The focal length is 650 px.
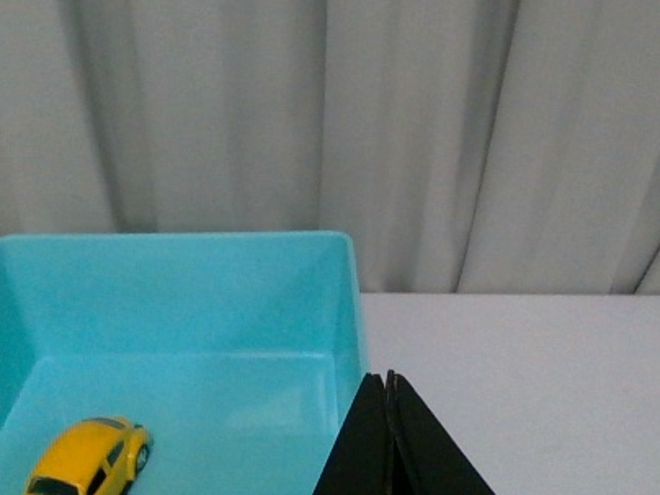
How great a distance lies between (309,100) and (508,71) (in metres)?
0.137

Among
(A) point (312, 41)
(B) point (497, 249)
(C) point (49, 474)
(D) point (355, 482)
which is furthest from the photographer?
(B) point (497, 249)

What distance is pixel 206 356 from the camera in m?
0.477

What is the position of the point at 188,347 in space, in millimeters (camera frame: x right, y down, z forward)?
(-104, 73, 477)

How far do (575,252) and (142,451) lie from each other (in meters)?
0.358

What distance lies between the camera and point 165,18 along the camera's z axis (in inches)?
16.36

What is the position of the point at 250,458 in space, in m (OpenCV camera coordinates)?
(-0.049, 0.130, 0.401)

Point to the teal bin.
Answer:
(177, 262)

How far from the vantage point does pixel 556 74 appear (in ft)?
1.420

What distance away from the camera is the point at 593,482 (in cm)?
40.4

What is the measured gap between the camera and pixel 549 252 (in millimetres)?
525

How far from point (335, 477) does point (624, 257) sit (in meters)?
0.520

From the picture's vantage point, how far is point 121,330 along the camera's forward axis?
0.468 meters

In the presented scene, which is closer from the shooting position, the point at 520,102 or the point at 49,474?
the point at 49,474

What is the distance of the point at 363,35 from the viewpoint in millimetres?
422

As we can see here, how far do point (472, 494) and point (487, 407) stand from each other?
0.397m

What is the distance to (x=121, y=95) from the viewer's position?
18.11 inches

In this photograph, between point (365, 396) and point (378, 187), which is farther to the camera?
point (378, 187)
